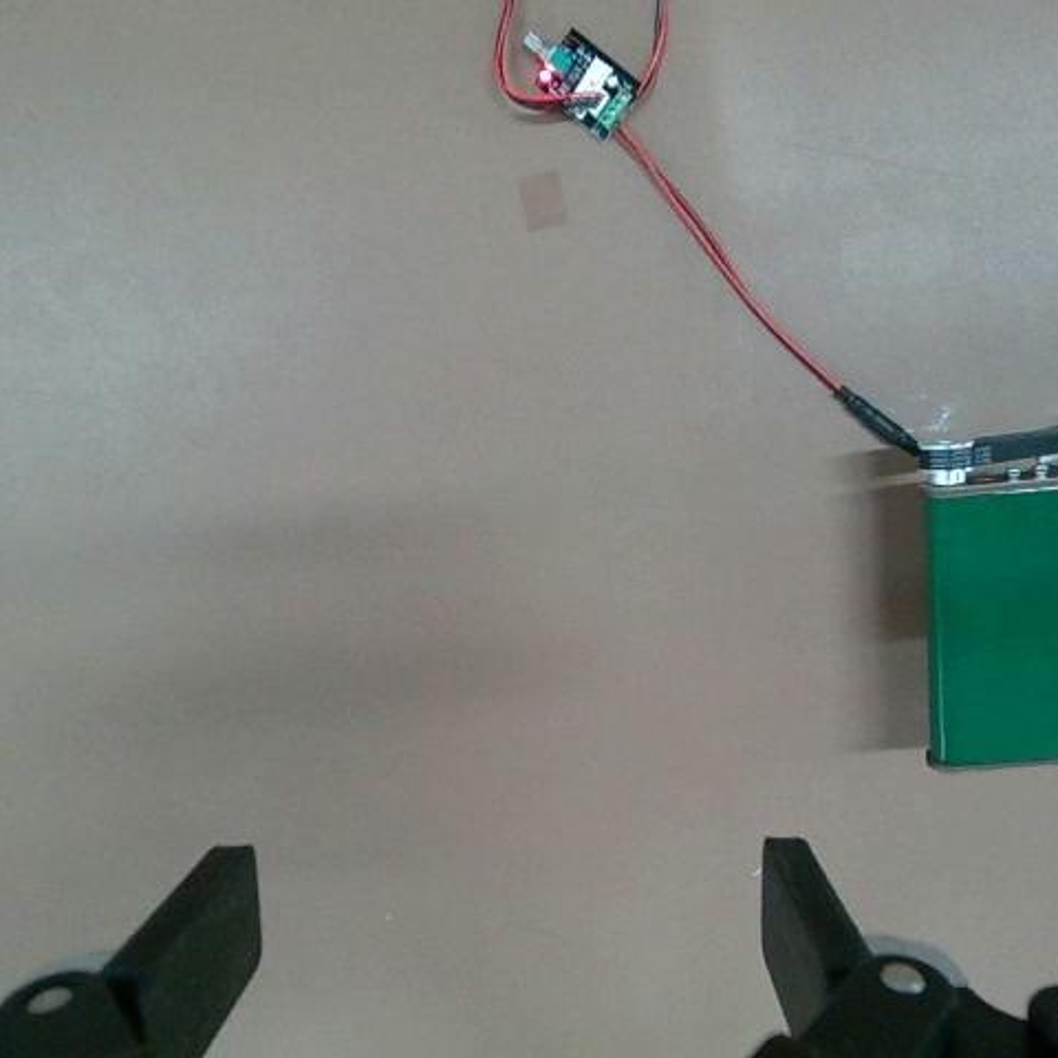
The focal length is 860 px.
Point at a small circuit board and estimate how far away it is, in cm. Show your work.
Pixel: (578, 67)
Opposite edges: (564, 93), (599, 51)
Size in pixels = √((599 - 564)² + (93 - 51)²) = 55 px
Actual size ≈ 2.8 cm
Depth = focal length × actual size / size in pixels = 860 × 2.8 / 55 = 43.8 cm
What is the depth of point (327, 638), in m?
0.54
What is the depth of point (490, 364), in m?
0.50
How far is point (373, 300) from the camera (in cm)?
49.5
